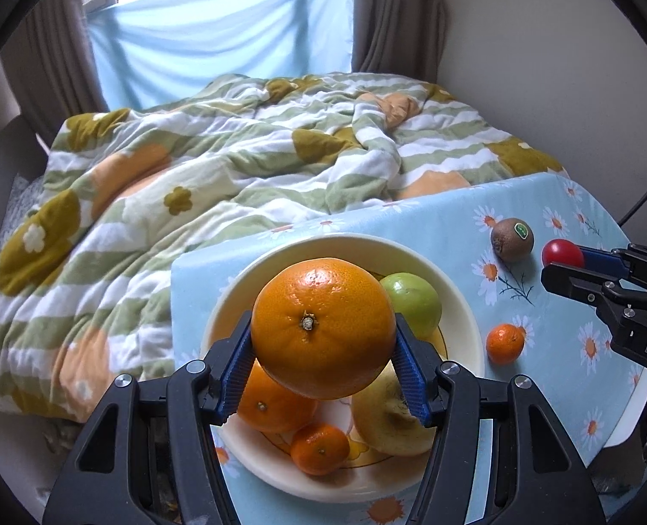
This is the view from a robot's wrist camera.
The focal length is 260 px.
Say whether the spot at (230, 221) sits closer to the lens than the spot at (287, 337) does. True or false? -> false
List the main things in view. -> In view are two black grippers, a bowl, several orange citrus fruits, a green fruit, a yellowish fruit, a kiwi, a round red item, a daisy-patterned cloth, a bed with a patterned cover, and curtains.
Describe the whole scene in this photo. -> A black gripper with blue pads holds an orange above a pale bowl of fruit on a light blue, daisy-patterned cloth. More small items, including a kiwi and a small orange citrus fruit, lie on the cloth to the right, where a second black gripper reaches in with a round red item. Behind the table is a bed with a checked, floral cover, in front of a window with a light blue covering and grey-brown curtains.
Is the spot at (431, 53) or the spot at (338, 323) the nearer one? Reply in plain English. -> It looks like the spot at (338, 323) is nearer.
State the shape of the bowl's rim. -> The bowl's rim is round.
Tell me which of the cream bowl @ (463, 304) and the mandarin @ (320, 449) sits nearer to the lens. Reply in plain English. -> I'd say the mandarin.
